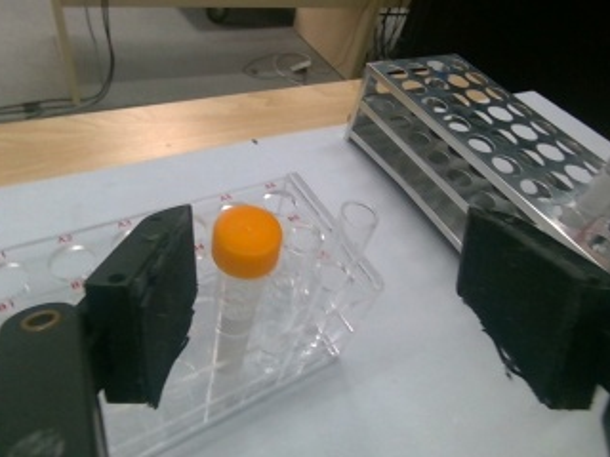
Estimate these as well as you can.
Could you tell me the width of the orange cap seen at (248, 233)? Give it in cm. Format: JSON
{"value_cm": 2.0}
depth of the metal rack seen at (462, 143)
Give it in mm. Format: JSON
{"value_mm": 270}
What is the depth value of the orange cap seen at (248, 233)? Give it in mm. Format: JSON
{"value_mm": 121}
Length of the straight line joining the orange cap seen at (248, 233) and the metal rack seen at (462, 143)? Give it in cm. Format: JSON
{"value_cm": 20.4}
